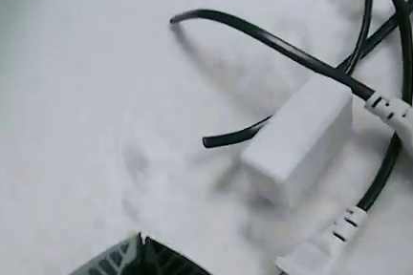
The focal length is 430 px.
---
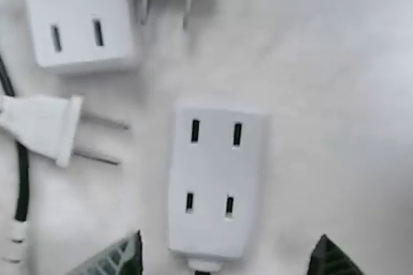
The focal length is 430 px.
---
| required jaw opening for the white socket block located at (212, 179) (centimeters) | 2.8 |
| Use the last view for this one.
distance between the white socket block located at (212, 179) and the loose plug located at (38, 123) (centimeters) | 5.5 |
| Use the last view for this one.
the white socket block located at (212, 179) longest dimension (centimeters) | 4.9 |
